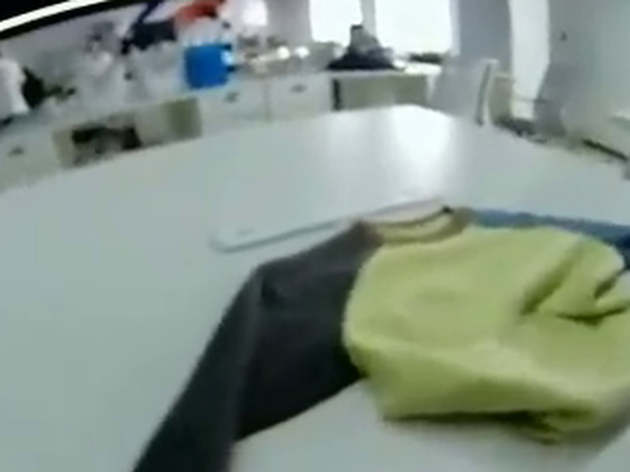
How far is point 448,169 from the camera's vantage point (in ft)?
2.17

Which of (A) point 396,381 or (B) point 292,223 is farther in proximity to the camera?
(B) point 292,223

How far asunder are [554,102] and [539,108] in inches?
5.94

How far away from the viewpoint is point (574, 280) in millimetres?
330

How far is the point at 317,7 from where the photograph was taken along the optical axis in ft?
19.57

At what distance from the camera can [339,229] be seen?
1.515 feet

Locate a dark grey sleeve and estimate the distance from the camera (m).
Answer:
(205,444), 0.204 m

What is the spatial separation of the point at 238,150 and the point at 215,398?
0.62 metres

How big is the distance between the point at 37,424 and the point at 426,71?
2.93m

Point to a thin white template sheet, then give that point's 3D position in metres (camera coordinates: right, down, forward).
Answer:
(296, 221), at (-0.020, -0.016, 0.480)

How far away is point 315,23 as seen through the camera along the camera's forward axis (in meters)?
6.04

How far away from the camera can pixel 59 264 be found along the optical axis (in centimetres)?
42.7

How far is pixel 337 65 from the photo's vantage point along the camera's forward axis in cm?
265.7

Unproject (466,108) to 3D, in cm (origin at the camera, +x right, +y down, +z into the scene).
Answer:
(96.4, -81.9, 251.5)

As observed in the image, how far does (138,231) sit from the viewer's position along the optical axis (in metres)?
0.49

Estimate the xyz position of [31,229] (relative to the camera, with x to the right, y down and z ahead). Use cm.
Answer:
(-41.5, -2.5, 54.1)

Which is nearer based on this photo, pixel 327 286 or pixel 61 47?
pixel 327 286

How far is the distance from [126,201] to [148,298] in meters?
0.30

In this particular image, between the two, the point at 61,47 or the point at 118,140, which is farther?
the point at 61,47
